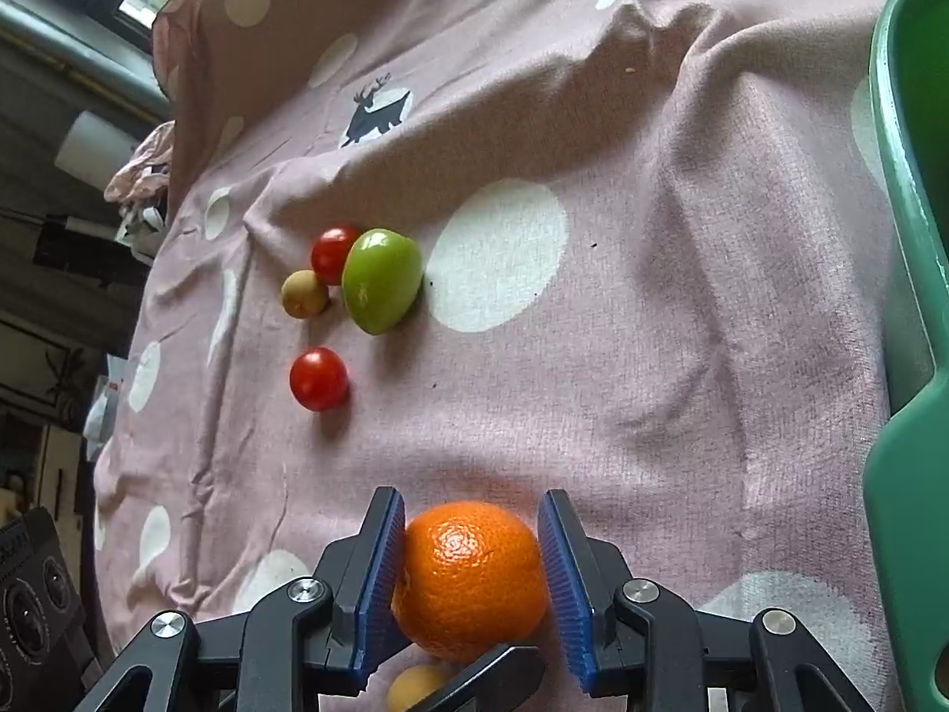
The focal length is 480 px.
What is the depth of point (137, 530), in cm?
31.4
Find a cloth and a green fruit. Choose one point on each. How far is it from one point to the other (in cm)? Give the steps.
Cloth: at (589, 77), depth ~ 15.7 cm
Green fruit: at (380, 281), depth ~ 19.0 cm
Gap across the image ~ 11.6 cm
Depth gap = 19.0 - 15.7 = 3.3 cm
Straight-line distance = sqrt(gap across the image**2 + depth gap**2) = sqrt(11.6**2 + 3.3**2) = 12.1 cm
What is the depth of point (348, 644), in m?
0.072
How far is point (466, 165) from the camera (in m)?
0.203
